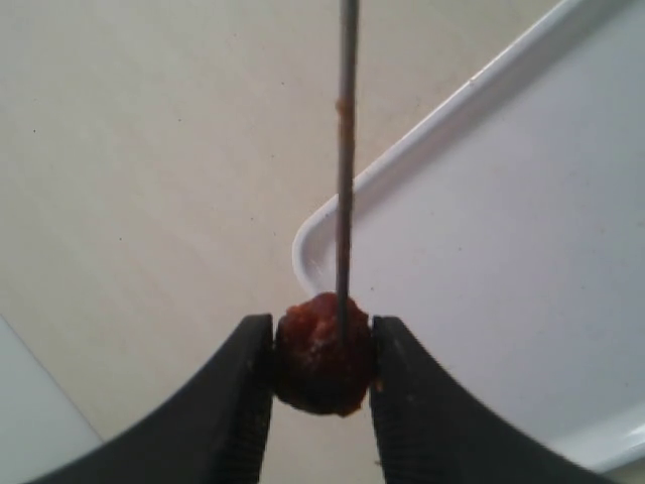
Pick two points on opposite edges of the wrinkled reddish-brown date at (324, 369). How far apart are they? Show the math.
Actual size ≈ 2.8 cm
Edge pixels: (323, 413), (326, 292)
Size in pixels = √((326 - 323)² + (413 - 292)²) = 121 px
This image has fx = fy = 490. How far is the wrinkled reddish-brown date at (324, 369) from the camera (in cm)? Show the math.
Distance = focal length · actual size / size in pixels = 490 · 2.8 / 121 = 11.3 cm
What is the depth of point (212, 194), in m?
0.32
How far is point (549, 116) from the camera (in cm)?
23.4
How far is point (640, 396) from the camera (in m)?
0.24
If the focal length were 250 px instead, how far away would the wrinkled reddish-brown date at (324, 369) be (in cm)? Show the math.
Distance = focal length · actual size / size in pixels = 250 · 2.8 / 121 = 5.8 cm
